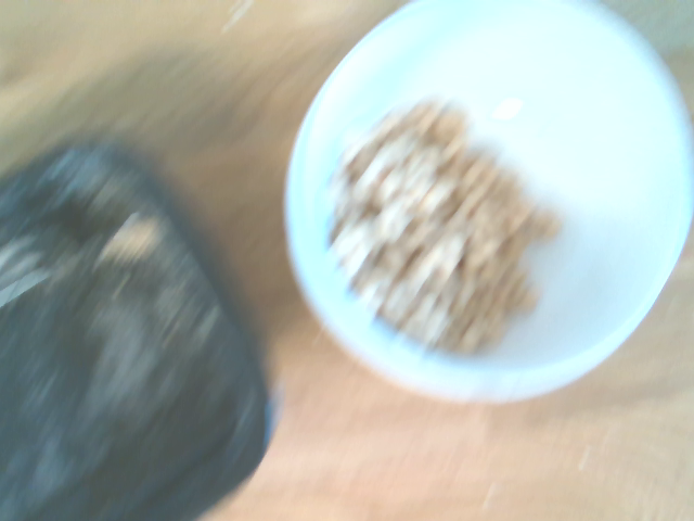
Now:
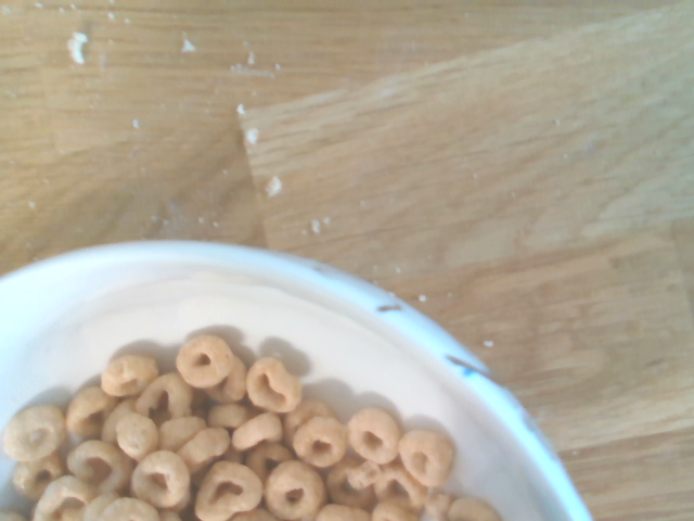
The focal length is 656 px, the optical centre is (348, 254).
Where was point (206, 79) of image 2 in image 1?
out of view
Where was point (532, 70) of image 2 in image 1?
out of view
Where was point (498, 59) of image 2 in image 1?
out of view
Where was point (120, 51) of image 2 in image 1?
out of view
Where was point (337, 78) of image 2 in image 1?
out of view
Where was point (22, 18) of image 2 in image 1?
out of view
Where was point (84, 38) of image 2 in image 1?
out of view
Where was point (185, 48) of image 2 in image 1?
out of view
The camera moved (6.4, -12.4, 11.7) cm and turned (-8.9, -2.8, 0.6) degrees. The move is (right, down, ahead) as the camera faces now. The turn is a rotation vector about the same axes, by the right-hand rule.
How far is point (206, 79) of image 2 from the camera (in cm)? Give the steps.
In image 1: out of view, so can't triangulate
Depth by eye ~ 16.9 cm
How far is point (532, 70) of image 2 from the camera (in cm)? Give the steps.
In image 1: out of view, so can't triangulate
Depth by eye ~ 16.1 cm
